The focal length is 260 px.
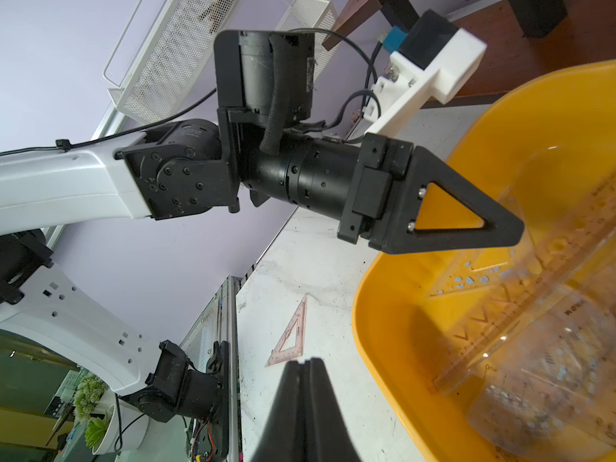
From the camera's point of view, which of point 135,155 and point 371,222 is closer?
point 371,222

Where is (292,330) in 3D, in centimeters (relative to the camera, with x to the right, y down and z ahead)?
(-2.4, 14.0, 39.4)

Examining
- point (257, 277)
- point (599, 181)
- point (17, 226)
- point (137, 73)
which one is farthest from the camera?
point (257, 277)

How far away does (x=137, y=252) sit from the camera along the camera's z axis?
642mm

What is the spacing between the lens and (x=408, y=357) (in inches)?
8.73

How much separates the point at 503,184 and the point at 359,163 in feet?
0.53

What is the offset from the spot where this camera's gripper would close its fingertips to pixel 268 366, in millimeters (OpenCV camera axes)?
(-59, 144, 301)

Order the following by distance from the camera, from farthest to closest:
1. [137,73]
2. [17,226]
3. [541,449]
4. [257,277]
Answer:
[257,277] → [137,73] → [17,226] → [541,449]

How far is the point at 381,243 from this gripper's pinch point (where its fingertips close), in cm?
10.0

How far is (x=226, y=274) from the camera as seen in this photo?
72.6cm

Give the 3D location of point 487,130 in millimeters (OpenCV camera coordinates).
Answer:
(150, -79, 219)

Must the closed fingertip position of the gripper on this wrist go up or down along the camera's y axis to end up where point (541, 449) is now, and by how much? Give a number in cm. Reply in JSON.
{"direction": "down", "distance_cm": 6.9}

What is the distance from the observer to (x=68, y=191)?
8.51 inches

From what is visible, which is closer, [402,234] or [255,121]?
[402,234]

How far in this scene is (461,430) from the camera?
0.557ft

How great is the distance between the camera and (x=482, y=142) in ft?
0.74

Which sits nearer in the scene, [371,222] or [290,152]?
[371,222]

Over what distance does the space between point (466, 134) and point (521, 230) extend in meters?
0.09

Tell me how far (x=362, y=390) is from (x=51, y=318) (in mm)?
357

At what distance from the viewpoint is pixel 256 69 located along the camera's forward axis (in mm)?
171

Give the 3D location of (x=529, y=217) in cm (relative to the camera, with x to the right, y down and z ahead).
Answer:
(18.2, -1.1, 21.8)

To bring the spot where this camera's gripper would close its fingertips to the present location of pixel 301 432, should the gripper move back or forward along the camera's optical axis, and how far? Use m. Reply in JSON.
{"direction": "back", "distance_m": 0.030}

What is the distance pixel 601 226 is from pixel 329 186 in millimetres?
186

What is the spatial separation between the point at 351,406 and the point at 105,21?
0.68 meters

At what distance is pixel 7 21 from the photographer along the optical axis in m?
0.42

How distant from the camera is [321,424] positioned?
64mm

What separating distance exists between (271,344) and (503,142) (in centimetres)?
38.5
